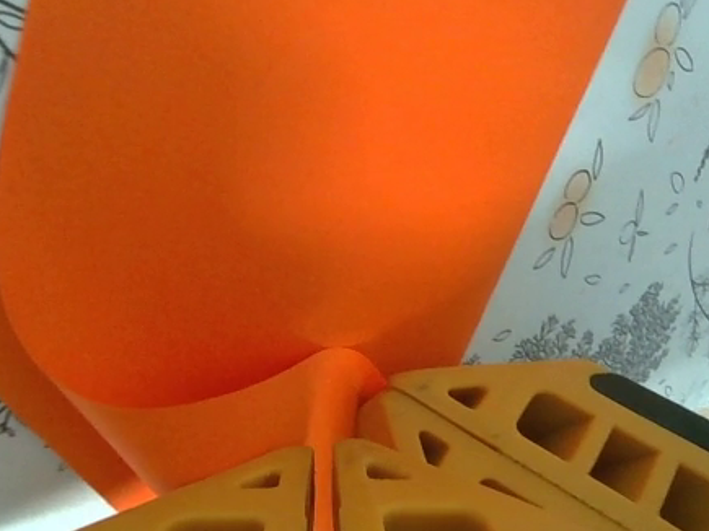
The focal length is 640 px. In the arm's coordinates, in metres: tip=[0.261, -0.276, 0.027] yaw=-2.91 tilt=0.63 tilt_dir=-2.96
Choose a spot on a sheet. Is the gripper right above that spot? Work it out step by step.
Sheet: pixel (318, 139)
Where the gripper would land: (283, 431)
Gap right in the picture ≈ 0.013 m
Gap up in the picture ≈ 0.044 m
Picture right, in the arm's axes = (cos(yaw), sin(yaw)) = (cos(-2.91), sin(-2.91)) = (-0.973, -0.230)
Picture up, in the arm's axes = (-sin(yaw), cos(yaw)) = (0.230, -0.973)
Move = gap right * picture right + gap up * picture up = 0.013 * (-0.973, -0.230) + 0.044 * (0.230, -0.973) = (-0.003, -0.046) m
Target = tip + move = (0.261, -0.276) + (-0.003, -0.046) = (0.258, -0.322) m
Distance to move = sqrt((-0.003)^2 + (-0.046)^2) = 0.046 m
Lined up (within 0.02 m)? 0.046 >= 0.02, so no
